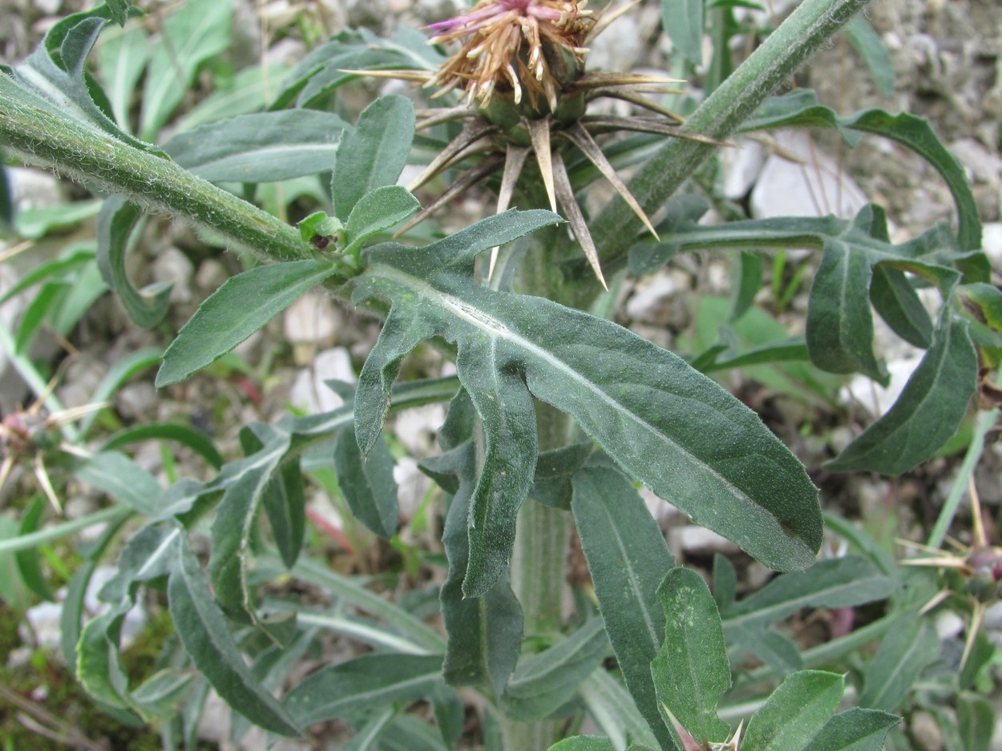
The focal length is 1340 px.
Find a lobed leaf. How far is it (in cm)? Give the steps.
Location: (593, 393)
Opposite edges: (361, 276), (818, 525)
Size in pixels = sqrt((818 - 361)^2 + (525 - 276)^2) = 520 px
Physical size ≈ 6.8 cm
Distance from the camera = focal length * physical size / size in pixels = 1340 * 6.8 / 520 = 17.5 cm
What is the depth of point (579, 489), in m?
0.201
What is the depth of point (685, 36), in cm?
23.9
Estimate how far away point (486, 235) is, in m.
0.186
